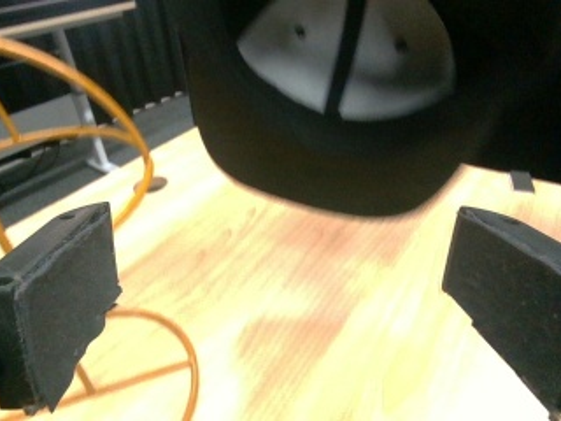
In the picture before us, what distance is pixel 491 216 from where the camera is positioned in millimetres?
91

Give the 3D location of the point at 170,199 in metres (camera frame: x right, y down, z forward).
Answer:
(-0.146, -0.015, 0.494)

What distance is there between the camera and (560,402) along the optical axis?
0.236 feet

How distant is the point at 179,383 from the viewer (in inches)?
11.06

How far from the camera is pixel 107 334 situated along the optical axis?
31.7cm

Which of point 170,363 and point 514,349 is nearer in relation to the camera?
point 514,349

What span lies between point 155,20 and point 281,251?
97.27 inches

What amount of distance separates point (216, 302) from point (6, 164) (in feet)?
6.73

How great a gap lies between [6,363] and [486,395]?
0.30 meters

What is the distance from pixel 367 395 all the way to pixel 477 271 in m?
0.22

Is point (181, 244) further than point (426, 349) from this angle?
Yes

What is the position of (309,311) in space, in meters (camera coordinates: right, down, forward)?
(0.024, 0.088, 0.336)

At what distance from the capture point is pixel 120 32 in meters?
2.19

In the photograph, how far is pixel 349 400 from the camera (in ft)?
0.89

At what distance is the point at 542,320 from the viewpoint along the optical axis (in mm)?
74

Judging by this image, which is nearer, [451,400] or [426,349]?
[451,400]

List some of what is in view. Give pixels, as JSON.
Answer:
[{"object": "wire stand", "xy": [6, 113]}]

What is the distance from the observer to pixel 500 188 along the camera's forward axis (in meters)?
0.48
